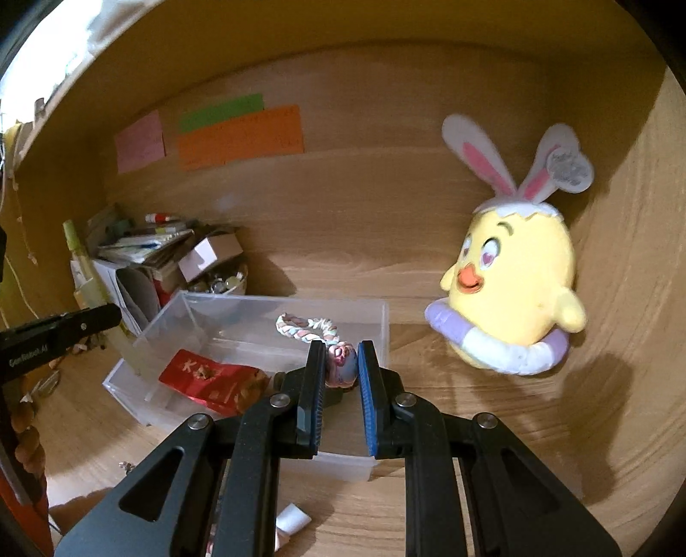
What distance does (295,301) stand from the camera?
272 millimetres

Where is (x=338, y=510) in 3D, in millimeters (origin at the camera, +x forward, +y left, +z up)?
(152, 0, -180)

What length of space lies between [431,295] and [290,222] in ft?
0.75

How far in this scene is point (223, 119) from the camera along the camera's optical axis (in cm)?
28.7

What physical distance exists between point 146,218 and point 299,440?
19.58 inches

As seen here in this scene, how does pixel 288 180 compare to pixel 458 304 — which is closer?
pixel 458 304

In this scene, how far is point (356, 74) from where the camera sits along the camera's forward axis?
235 millimetres

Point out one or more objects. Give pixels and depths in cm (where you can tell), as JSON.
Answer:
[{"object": "red foil packet", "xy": [206, 377], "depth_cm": 24.7}, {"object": "braided pastel cord", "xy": [341, 364]}]

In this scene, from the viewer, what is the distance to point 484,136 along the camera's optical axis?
0.22 meters

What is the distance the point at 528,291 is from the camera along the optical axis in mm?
180

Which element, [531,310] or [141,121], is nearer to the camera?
[531,310]

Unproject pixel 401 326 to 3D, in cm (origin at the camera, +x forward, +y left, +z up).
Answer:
(33.4, -8.2, -5.5)

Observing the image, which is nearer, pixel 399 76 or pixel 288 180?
pixel 399 76

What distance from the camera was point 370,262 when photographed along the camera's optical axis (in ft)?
1.20

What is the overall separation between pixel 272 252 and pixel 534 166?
0.37 metres

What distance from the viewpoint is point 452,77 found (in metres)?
0.21

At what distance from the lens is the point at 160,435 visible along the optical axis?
0.20 metres

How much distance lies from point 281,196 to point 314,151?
77 mm
